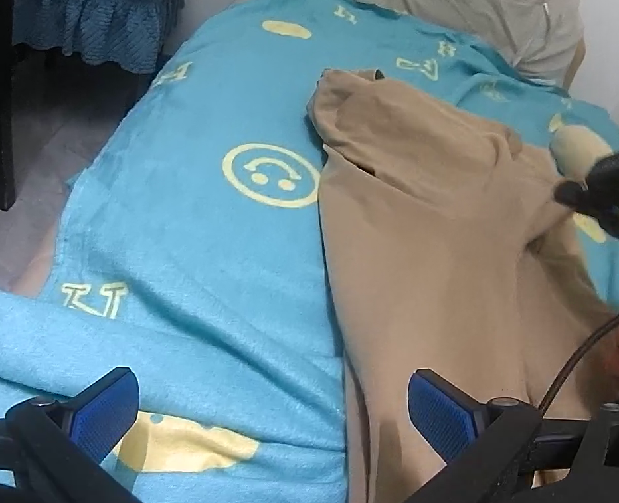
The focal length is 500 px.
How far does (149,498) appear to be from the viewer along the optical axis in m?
0.160

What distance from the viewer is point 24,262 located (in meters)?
0.713

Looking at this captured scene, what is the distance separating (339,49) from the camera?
0.635 metres

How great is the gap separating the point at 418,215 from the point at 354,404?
0.511ft

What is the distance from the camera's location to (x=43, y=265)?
0.835ft

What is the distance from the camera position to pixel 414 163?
0.375 m

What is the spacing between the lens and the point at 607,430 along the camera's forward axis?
8.1cm

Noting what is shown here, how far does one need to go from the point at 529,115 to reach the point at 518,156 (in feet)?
1.100

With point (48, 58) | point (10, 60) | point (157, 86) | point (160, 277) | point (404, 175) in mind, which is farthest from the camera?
point (48, 58)

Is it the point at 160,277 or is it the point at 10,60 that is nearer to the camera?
the point at 160,277

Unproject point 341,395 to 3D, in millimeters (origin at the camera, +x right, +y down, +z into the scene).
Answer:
(15, 66, 220)

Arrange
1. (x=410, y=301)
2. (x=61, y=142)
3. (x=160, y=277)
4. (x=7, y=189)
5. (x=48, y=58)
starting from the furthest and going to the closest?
1. (x=48, y=58)
2. (x=61, y=142)
3. (x=7, y=189)
4. (x=410, y=301)
5. (x=160, y=277)

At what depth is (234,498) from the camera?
0.169 m

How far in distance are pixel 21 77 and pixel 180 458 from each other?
4.249 feet

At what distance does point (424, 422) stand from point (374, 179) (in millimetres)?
247

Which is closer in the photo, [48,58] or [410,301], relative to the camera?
[410,301]

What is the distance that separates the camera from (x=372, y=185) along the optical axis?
349mm

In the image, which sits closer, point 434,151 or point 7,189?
point 434,151

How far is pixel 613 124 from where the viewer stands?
100.7cm

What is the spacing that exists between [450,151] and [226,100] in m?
0.205

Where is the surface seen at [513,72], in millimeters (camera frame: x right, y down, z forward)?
(421, -362, 907)

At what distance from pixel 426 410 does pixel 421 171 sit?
270 millimetres

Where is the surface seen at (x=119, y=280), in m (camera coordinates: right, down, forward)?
(-0.096, 0.015, 0.239)
